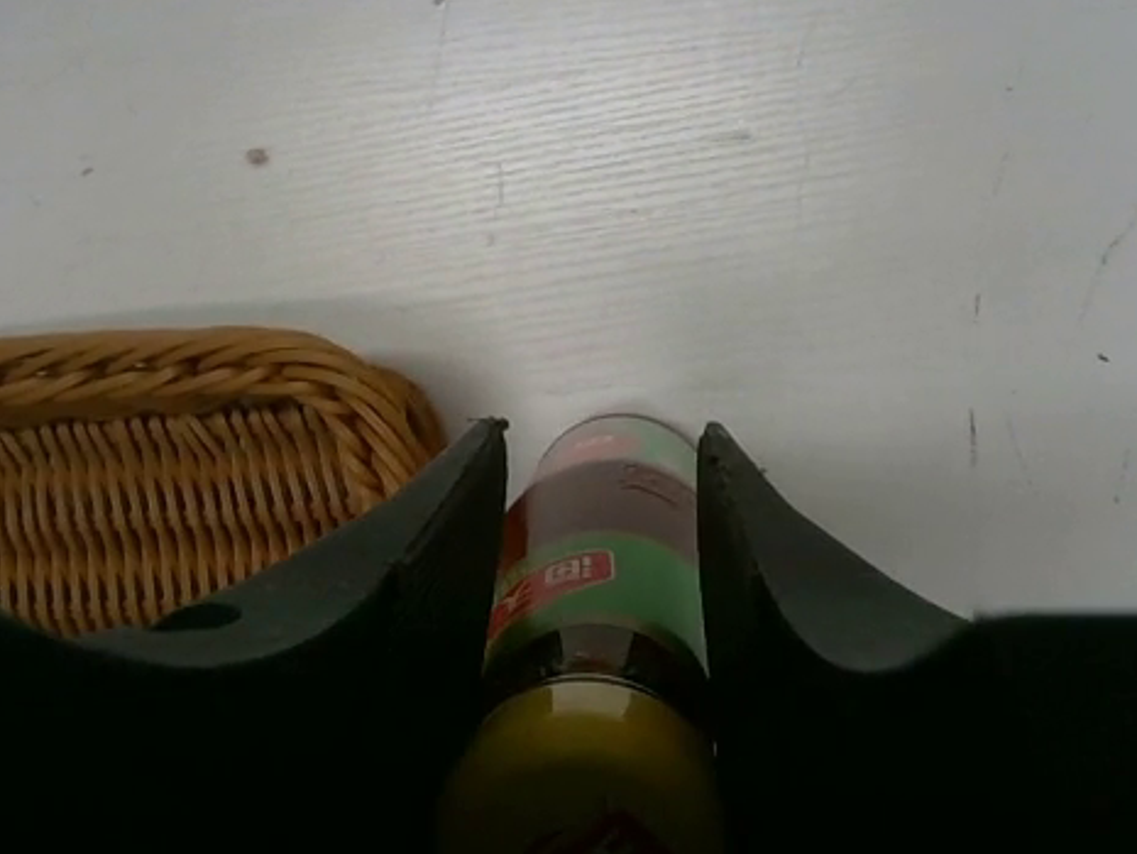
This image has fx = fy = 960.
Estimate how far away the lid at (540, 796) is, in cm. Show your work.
Physical span: about 2.9 cm
Endpoints: (443, 796), (715, 796)
Apparent span = 715 - 443 = 272 px
Distance from the camera = focal length * physical span / apparent span = 960 * 2.9 / 272 = 10.2 cm
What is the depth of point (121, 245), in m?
0.296
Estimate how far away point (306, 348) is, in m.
0.229
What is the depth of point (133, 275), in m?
0.296
